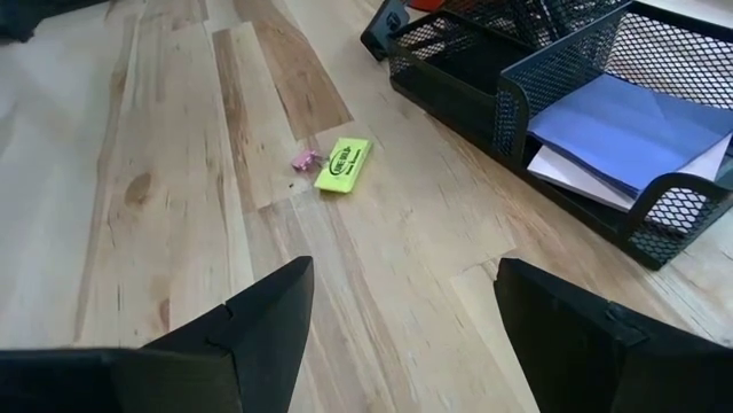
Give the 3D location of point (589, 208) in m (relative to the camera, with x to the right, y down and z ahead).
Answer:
(0.108, 0.001, 0.186)

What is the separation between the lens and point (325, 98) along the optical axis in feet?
0.941

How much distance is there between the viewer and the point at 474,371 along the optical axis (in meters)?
0.149

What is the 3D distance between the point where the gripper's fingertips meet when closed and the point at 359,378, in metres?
0.071

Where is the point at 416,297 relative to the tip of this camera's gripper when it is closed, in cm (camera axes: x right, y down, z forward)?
(0.9, 2.4, 6.3)

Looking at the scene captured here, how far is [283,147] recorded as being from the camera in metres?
0.256

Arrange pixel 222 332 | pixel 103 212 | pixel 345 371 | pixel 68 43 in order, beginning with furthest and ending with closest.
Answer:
pixel 68 43 → pixel 103 212 → pixel 345 371 → pixel 222 332

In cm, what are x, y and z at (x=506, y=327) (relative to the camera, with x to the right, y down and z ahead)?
(3.5, 3.2, 9.8)

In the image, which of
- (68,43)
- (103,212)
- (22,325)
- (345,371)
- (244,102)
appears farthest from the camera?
(68,43)

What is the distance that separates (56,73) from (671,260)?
542mm

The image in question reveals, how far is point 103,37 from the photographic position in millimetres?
434

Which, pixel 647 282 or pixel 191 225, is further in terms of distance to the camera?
pixel 191 225

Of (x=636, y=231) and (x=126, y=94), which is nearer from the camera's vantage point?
(x=636, y=231)

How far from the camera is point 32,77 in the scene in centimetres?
39.1

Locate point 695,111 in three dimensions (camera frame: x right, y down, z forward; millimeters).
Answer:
(172, -50, 196)

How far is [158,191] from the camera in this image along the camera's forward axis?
0.805ft

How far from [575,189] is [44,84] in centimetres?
49.0

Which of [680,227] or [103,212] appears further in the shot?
[103,212]

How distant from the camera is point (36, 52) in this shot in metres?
0.434

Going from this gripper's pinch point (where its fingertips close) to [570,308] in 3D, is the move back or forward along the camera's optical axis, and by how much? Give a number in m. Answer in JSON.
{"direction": "back", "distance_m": 0.037}

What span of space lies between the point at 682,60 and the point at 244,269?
0.867ft

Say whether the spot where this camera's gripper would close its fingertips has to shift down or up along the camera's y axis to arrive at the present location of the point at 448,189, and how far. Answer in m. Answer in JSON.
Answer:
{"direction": "up", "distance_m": 0.028}

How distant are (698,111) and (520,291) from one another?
0.614ft

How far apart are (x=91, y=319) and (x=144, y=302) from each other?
0.091 feet

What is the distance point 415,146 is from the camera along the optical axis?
238 mm

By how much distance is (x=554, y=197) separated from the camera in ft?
0.635

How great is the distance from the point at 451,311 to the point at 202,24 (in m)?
0.423
